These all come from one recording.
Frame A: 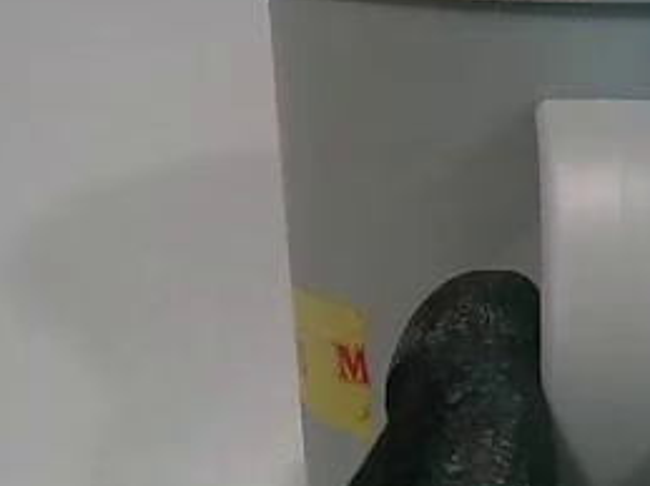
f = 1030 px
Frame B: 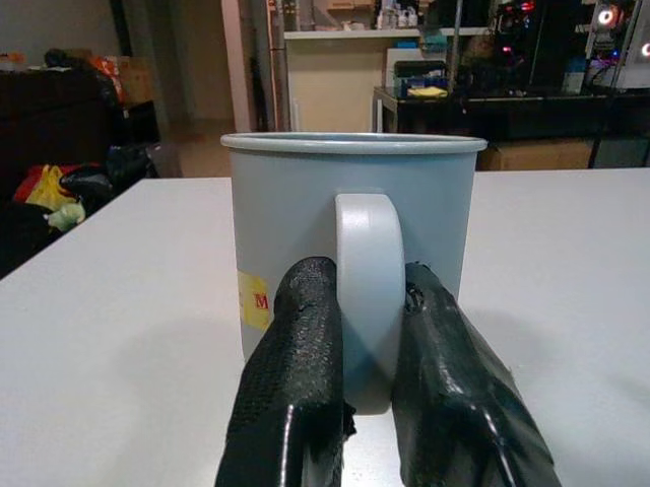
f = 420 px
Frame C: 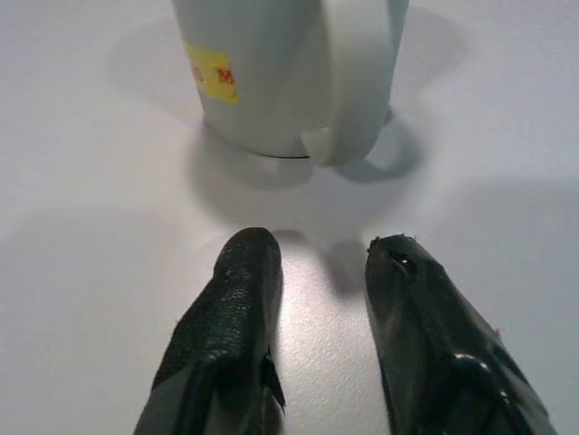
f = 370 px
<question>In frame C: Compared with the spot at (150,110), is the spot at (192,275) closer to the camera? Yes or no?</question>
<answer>yes</answer>
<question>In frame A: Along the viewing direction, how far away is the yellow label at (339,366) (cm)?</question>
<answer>13.8 cm</answer>
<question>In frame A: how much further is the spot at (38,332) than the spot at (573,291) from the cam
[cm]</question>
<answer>12.7 cm</answer>
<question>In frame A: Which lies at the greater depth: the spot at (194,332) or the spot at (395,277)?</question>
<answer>the spot at (194,332)</answer>
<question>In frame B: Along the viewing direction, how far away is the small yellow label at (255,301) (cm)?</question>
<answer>13.3 cm</answer>
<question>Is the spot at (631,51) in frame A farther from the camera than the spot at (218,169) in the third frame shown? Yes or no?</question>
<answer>no</answer>
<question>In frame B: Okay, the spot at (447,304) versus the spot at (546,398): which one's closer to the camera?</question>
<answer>the spot at (447,304)</answer>
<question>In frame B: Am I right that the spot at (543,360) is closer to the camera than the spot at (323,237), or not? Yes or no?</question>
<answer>no</answer>
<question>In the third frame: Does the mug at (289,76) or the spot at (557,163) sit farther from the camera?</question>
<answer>the spot at (557,163)</answer>
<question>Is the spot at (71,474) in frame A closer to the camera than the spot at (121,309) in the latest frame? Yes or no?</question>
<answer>no</answer>
